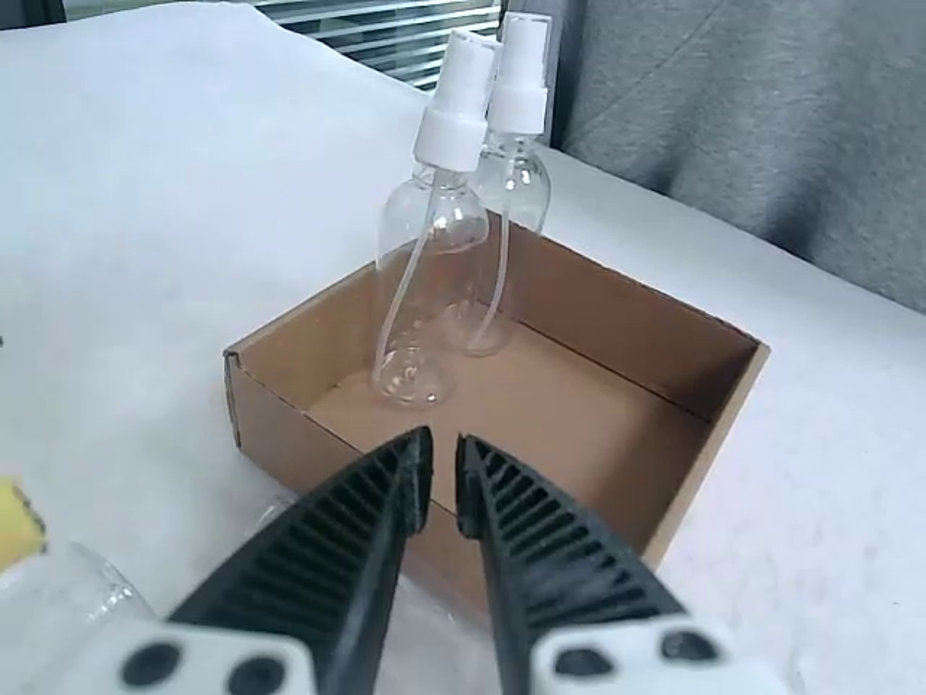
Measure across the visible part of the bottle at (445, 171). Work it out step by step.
Real size: about 15.1 cm
Edge pixels: (399, 405), (473, 34)
Size in pixels = sqrt((473 - 399)^2 + (405 - 34)^2) = 378 px
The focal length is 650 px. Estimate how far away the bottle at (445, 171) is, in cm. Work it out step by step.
Distance from the camera = focal length * real size / size in pixels = 650 * 15.1 / 378 = 26.0 cm
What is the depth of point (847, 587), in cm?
25.0
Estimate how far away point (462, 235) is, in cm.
25.1
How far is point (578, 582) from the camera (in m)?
0.091
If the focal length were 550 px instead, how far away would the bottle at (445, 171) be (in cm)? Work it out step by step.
Distance from the camera = focal length * real size / size in pixels = 550 * 15.1 / 378 = 22.0 cm
